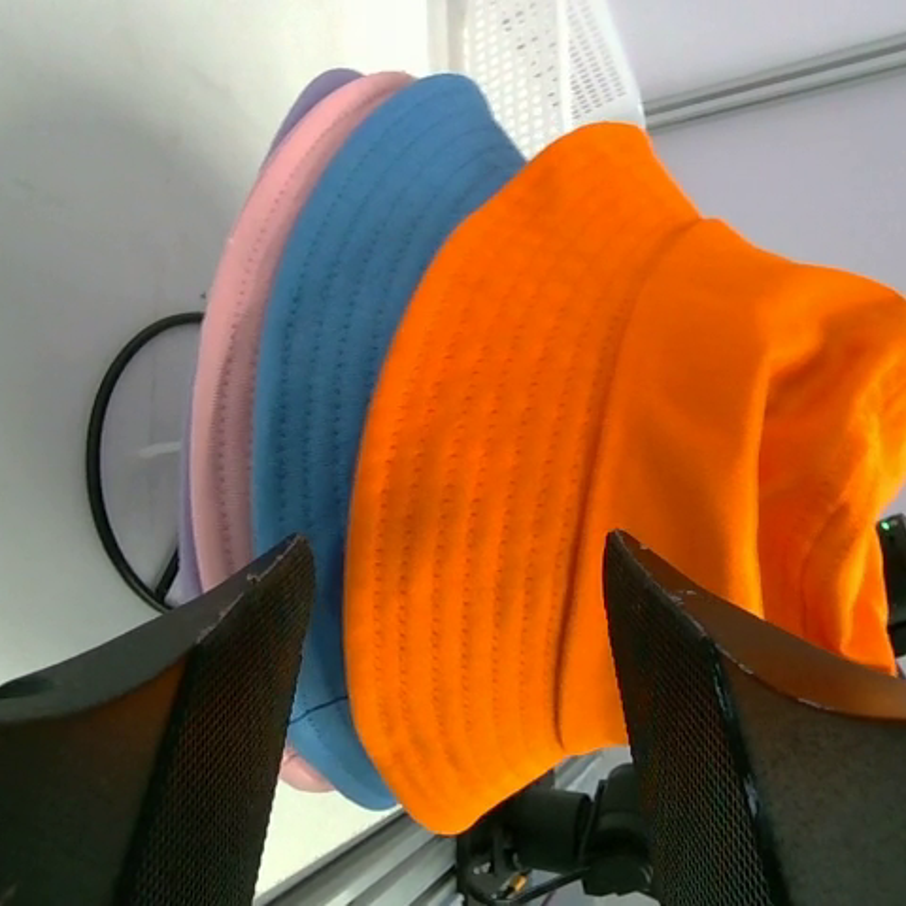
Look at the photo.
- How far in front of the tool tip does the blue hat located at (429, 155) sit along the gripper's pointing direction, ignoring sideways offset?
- 108 mm
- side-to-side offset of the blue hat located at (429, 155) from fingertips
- 7 mm to the left
